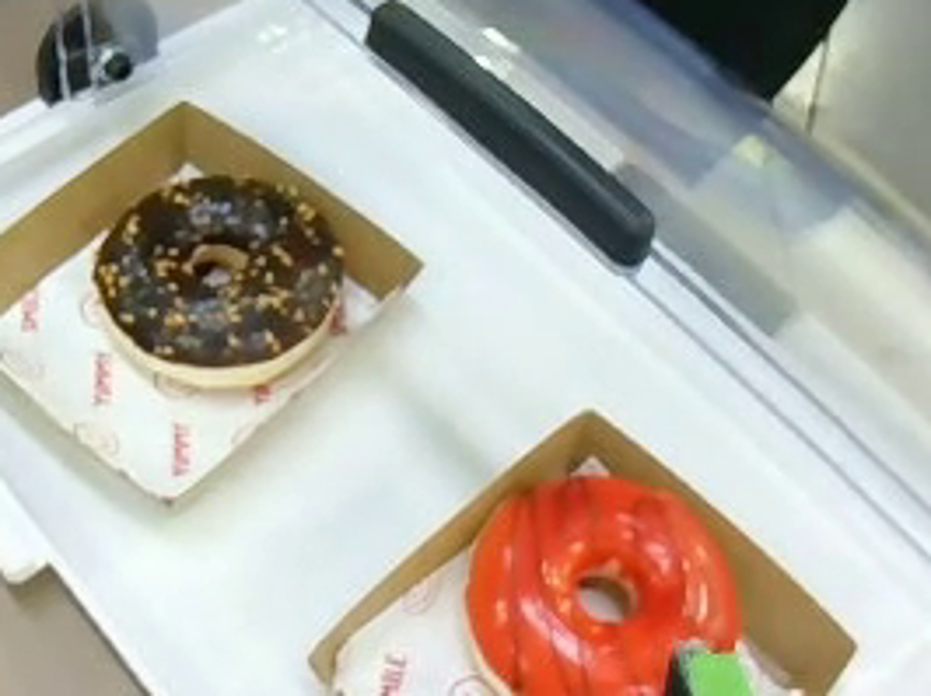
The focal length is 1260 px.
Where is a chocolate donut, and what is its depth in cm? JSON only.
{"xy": [222, 271], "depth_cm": 47.9}
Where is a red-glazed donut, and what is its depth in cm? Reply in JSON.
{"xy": [579, 669], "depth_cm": 38.6}
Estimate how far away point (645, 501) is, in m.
0.416
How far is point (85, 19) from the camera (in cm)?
49.4
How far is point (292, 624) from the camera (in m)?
0.427
